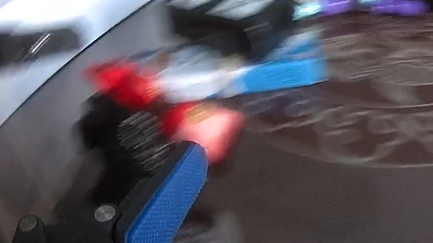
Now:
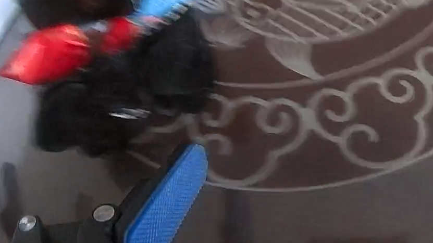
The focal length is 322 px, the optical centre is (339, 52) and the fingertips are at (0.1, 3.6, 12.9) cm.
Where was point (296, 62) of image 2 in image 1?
[396, 95]
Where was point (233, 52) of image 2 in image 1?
[351, 84]
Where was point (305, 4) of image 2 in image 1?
[400, 62]
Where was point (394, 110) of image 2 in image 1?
out of view
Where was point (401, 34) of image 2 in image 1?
out of view
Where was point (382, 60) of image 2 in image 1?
out of view
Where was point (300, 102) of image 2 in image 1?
[400, 117]
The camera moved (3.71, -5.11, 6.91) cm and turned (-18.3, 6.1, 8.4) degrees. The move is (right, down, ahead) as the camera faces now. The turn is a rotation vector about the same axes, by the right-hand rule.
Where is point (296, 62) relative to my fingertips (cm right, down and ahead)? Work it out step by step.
Match in image 1: (396, 95)
Lens distortion: small
With the camera's turn undone = (396, 95) rotated by (18.3, -6.1, -8.4) degrees = (360, -15)
Shift in y = -15 - 62 = -77 px
Pixels from centre = -15 - 52 = -67 px
Depth = (focal length * move down - pixels from centre * move ahead) / shift = (322 * (-5.11) - (-67) * 6.91) / (-77) = (-1645.42 - (-462.97)) / (-77) = -1182.45 / (-77) = 15.4 cm
Right of the camera = (x - centre x) * depth / focal length = (296 - 339) * 15.4 / 322 = -2.1 cm
Down from the camera = (y - centre y) * depth / focal length = (62 - 52) * 15.4 / 322 = 0.5 cm
Offset = (right, down, depth) - fingertips = (-2.1, 0.5, 15.4) - (0.1, 3.6, 12.9) = (-2.2, -3.1, 2.5) cm
If I closed now, would that point be between the fingertips? no
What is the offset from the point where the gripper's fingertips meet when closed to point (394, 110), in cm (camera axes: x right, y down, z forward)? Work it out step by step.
Match in image 1: out of view, so can't triangulate
Estimated depth ~ 13.6 cm
Right of the camera = (x - centre x) * depth / focal length = (394 - 339) * 13.6 / 322 = 2.3 cm
Down from the camera = (y - centre y) * depth / focal length = (110 - 52) * 13.6 / 322 = 2.4 cm
Offset = (right, down, depth) - fingertips = (2.3, 2.4, 13.6) - (0.1, 3.6, 12.9) = (2.2, -1.2, 0.7) cm
If I closed now, would that point be between the fingertips? maybe
